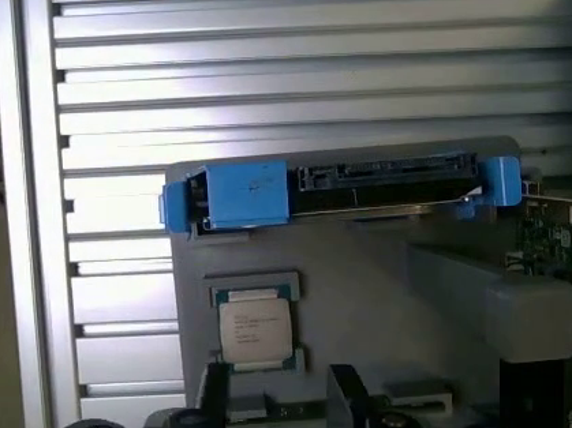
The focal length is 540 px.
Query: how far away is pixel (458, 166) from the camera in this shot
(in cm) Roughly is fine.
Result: Its depth is about 18 centimeters.
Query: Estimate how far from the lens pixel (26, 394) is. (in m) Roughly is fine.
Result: Estimated at 0.32 meters.
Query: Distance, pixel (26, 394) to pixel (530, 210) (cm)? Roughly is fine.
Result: Close to 31 centimeters.
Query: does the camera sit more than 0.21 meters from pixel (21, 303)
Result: yes
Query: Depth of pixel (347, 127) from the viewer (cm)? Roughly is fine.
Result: Somewhere near 33 centimeters.
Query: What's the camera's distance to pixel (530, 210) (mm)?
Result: Somewhere near 287 millimeters.
